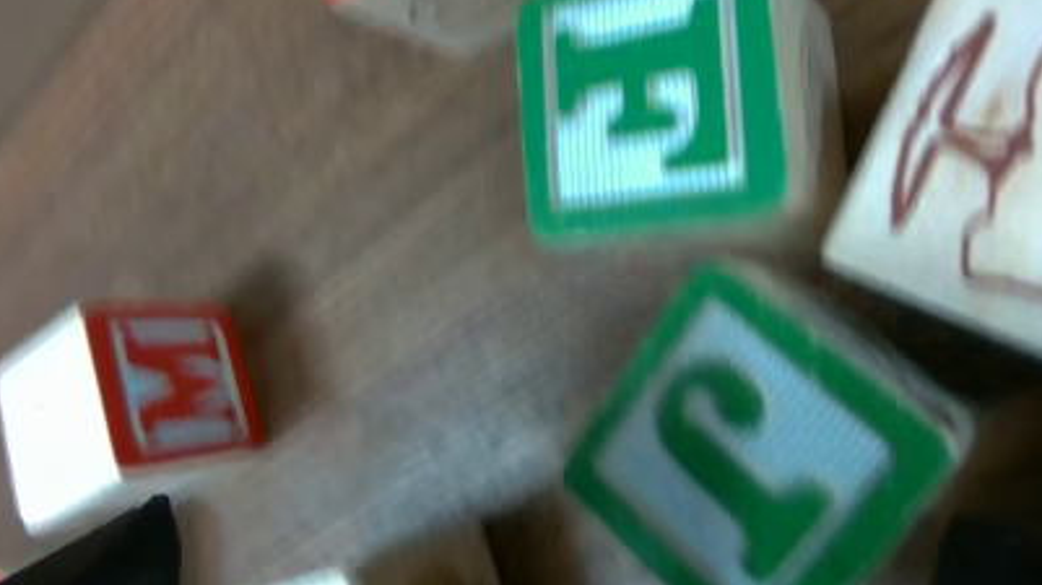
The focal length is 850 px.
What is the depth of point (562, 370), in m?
0.129
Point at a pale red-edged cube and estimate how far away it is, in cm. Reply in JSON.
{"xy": [128, 409], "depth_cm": 13.9}
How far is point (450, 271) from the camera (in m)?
0.141
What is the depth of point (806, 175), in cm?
8.7
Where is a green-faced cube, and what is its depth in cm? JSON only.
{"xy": [775, 448], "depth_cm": 8.1}
